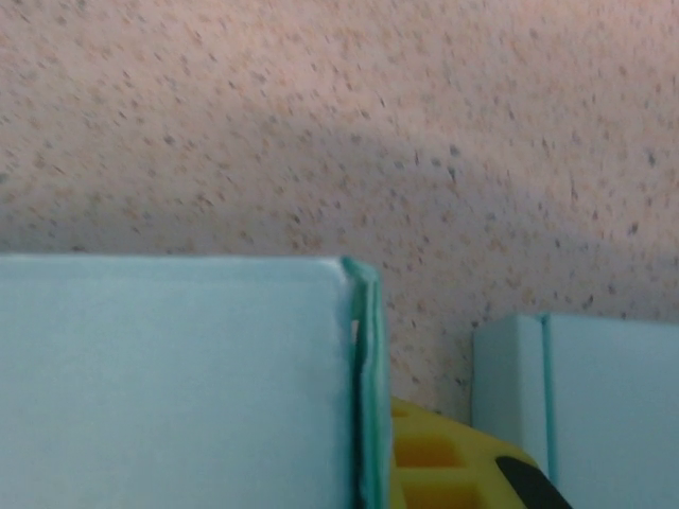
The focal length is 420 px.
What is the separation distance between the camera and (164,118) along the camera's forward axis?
0.162 m

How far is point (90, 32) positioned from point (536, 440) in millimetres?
217

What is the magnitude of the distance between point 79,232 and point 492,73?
17.2 cm

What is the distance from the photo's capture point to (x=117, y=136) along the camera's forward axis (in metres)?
0.159

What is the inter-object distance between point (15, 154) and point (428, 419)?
0.175m

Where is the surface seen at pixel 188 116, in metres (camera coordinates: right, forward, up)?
(-0.060, 0.162, 0.056)

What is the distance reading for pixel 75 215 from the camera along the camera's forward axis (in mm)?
150

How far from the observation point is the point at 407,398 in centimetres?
13.5

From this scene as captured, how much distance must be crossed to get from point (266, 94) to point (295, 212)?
0.172 ft

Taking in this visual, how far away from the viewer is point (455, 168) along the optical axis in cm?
15.8

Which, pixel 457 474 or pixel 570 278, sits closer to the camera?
pixel 457 474

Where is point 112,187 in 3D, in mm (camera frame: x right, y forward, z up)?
(-85, 153, 27)

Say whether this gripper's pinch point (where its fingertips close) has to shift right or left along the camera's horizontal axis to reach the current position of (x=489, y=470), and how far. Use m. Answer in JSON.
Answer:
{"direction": "right", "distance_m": 0.020}

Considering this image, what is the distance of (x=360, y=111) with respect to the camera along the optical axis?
0.164 m

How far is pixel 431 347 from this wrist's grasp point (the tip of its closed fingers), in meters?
0.055

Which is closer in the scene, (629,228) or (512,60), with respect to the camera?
(629,228)

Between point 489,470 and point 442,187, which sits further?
point 442,187

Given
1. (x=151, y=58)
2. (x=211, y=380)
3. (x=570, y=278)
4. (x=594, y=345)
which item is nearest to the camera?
(x=211, y=380)

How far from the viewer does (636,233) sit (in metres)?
0.152

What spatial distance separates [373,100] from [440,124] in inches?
1.12

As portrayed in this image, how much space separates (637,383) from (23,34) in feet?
0.813

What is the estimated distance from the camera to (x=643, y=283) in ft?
0.483

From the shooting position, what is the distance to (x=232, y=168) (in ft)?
0.513

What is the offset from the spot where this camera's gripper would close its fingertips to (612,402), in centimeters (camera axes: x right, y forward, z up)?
(6.2, 0.3, 0.1)

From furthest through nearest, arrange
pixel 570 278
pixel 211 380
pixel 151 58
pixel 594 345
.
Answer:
pixel 151 58, pixel 570 278, pixel 594 345, pixel 211 380

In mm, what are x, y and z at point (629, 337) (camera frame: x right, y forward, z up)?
(71, 101, -19)

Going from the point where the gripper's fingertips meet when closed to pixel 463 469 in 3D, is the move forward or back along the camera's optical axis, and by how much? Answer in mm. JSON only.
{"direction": "back", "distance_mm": 33}
